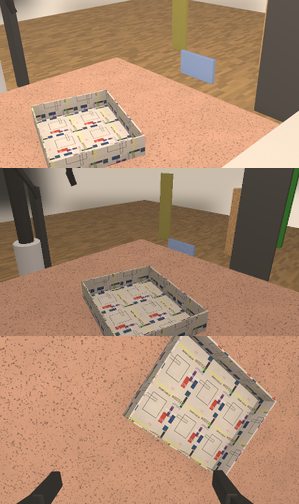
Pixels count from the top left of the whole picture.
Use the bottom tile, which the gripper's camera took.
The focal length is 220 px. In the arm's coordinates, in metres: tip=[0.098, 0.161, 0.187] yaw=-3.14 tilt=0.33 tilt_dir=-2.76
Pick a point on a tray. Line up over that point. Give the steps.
Tray: at (200, 402)
Where the gripper would land: (100, 420)
Gap right in the image ≈ 0.190 m
Gap up in the image ≈ 0.021 m
Image right, in the arm's axes = (cos(yaw), sin(yaw)) = (cos(-3.14), sin(-3.14)) = (-1.000, -0.002)
Image up, in the arm's axes = (-sin(yaw), cos(yaw)) = (0.002, -1.000)
Move = gap right × image right + gap up × image up = 0.190 × (-1.000, -0.002) + 0.021 × (0.002, -1.000) = (-0.190, -0.021) m
Target = tip + move = (0.098, 0.161) + (-0.190, -0.021) = (-0.092, 0.140) m
Distance to move = √((-0.190)² + (-0.021)²) = 0.191 m
Lined up before the move (within 0.02 m)? 0.191 ≥ 0.02, so no
